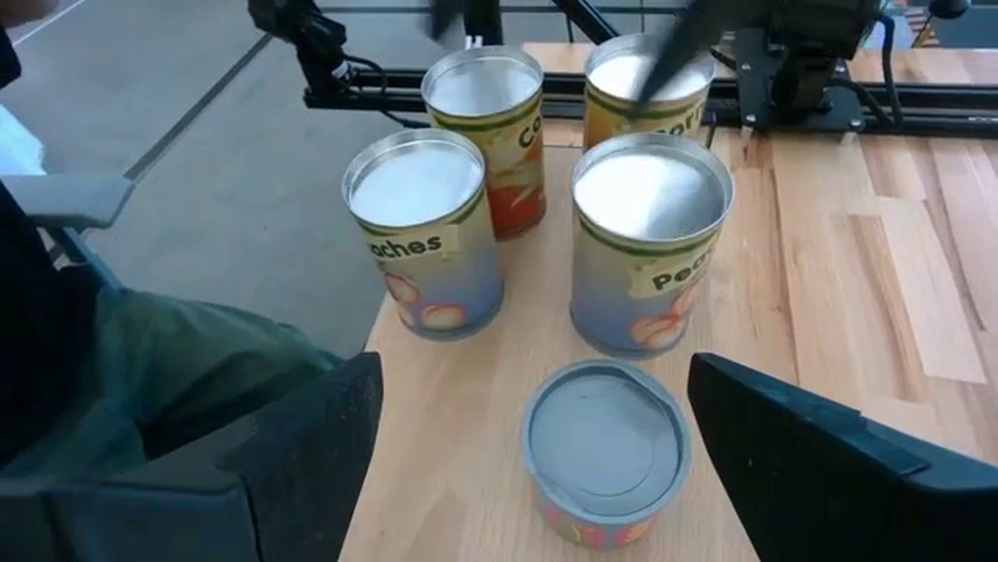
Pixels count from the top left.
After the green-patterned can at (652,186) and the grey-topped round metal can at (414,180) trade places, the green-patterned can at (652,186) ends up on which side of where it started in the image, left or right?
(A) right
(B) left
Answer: (B)
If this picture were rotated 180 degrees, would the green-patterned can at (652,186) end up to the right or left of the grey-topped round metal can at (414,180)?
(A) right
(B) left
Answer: (B)
